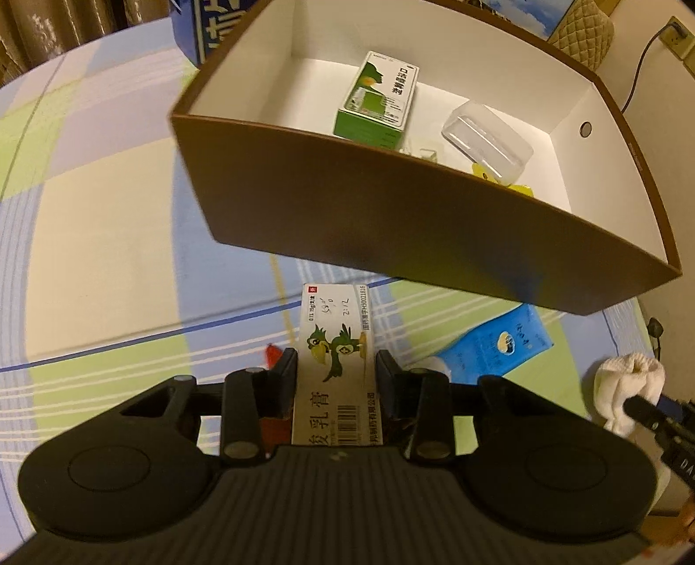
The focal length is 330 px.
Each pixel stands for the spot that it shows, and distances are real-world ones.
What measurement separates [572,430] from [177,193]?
0.267 meters

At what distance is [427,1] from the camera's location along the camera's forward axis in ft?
0.707

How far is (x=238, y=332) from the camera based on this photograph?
7.88 inches

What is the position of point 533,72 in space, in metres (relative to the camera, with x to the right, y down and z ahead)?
(0.206, -0.227, 0.260)

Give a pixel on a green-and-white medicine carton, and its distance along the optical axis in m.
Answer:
(379,99), 0.249 m

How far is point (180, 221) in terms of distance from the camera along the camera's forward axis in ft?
0.705

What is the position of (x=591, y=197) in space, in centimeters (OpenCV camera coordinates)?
(25.7, -8.7, 26.5)

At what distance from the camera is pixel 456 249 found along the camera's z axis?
0.177m

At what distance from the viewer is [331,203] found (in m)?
0.152

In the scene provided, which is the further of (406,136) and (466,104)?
(466,104)

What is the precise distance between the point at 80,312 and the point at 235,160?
0.558ft

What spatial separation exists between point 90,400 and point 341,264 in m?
0.204

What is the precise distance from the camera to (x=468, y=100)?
321 millimetres

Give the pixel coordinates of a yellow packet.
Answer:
[519,188]

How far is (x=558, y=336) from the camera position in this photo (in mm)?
243

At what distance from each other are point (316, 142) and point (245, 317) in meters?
0.129

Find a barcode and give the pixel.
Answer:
(348,425)

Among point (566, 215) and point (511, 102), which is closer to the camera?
point (566, 215)

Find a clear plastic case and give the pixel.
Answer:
(486,141)

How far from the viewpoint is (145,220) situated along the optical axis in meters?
0.210

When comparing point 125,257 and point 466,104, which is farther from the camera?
point 466,104
